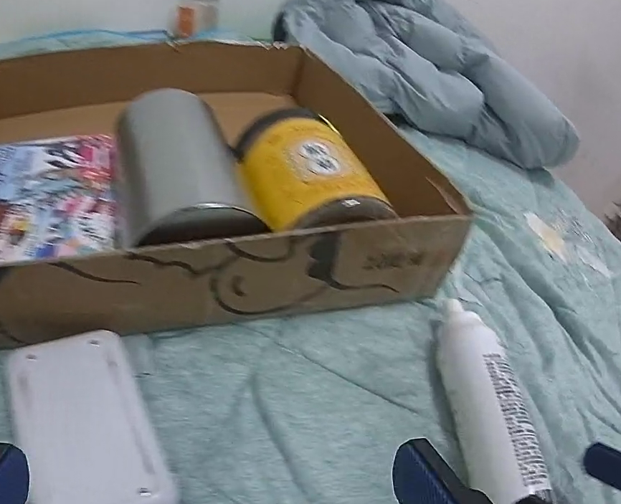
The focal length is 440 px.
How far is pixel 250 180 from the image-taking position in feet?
0.952

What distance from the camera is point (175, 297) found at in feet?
0.764

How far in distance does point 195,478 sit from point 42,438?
77 mm

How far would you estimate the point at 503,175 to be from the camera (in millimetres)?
575

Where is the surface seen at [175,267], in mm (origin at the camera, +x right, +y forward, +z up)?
(-68, 218, -7)

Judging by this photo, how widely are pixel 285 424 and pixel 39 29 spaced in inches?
37.97

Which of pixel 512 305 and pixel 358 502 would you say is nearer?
pixel 358 502

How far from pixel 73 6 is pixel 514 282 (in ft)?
3.117

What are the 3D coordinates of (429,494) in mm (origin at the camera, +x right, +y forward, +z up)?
(31, 91, -55)

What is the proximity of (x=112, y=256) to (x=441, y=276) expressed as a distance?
0.228 m

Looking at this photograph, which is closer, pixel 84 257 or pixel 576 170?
pixel 84 257

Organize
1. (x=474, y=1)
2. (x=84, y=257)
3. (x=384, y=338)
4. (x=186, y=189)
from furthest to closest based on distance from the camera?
(x=474, y=1), (x=384, y=338), (x=186, y=189), (x=84, y=257)

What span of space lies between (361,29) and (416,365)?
1.574 feet

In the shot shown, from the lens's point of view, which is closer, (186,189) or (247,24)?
(186,189)

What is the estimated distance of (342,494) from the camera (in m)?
0.198

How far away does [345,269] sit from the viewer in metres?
0.272

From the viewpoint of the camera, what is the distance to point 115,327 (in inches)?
9.08

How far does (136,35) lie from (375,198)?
809 mm

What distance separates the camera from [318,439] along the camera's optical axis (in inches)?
8.70

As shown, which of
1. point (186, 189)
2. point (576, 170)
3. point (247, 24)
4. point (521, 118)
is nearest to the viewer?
point (186, 189)

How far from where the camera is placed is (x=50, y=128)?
16.14 inches

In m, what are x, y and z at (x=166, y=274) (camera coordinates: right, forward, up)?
(-0.073, 0.218, -0.011)

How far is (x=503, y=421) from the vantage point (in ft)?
0.695
